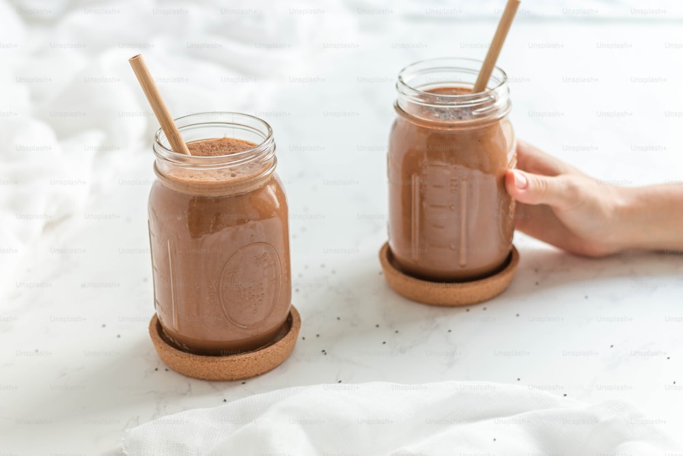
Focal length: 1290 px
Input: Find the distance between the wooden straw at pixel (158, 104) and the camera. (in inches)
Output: 27.8 in
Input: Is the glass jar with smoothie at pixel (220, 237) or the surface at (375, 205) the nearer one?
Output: The glass jar with smoothie at pixel (220, 237)
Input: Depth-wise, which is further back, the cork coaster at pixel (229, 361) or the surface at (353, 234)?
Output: The surface at (353, 234)
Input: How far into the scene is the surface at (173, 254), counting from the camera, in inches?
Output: 28.3 in
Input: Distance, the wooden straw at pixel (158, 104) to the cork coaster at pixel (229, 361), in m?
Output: 0.155 m
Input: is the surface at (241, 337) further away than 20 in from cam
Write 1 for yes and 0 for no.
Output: 1
